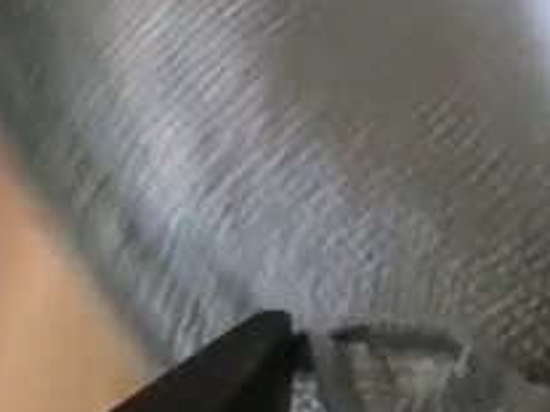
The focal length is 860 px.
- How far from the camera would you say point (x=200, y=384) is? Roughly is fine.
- 8cm
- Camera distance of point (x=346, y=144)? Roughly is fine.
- 12cm
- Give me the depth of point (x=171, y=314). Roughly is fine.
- 13cm
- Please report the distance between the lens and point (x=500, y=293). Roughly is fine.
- 11cm
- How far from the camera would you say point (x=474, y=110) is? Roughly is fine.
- 11cm
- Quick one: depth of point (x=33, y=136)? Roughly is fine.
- 14cm
